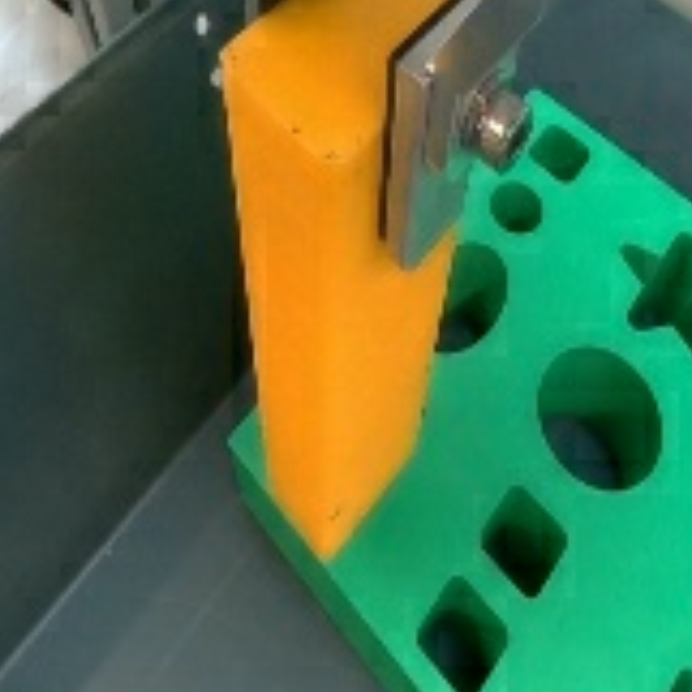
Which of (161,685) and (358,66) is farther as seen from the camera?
(161,685)

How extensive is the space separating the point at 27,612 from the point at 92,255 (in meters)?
0.127

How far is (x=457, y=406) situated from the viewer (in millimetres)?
297

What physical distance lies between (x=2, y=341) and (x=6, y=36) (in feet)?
0.427

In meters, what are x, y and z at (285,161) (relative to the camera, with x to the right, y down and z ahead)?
(-0.012, -0.028, 0.131)

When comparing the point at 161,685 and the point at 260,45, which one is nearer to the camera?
the point at 260,45

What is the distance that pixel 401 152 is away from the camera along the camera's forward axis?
0.417 ft

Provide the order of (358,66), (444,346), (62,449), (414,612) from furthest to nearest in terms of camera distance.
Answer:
(444,346) → (62,449) → (414,612) → (358,66)

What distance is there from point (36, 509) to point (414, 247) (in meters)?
0.216

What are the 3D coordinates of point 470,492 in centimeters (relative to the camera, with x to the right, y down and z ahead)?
(5.1, 4.5, 28.1)

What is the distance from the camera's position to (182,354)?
1.059ft

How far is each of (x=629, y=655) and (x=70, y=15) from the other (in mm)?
334

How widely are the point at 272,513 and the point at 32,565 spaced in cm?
10.9

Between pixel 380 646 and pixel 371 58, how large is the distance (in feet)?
0.607

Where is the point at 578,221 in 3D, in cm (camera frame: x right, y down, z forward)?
(11.6, -4.7, 33.8)

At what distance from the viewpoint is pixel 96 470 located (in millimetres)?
305

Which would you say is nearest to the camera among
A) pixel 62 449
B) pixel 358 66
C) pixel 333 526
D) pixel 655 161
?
pixel 358 66

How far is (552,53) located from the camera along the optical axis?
412 millimetres

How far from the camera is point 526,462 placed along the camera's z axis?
28.7 cm

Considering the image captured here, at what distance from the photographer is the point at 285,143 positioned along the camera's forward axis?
0.127 m

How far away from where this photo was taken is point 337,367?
0.176 meters

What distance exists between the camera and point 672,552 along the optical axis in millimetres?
271
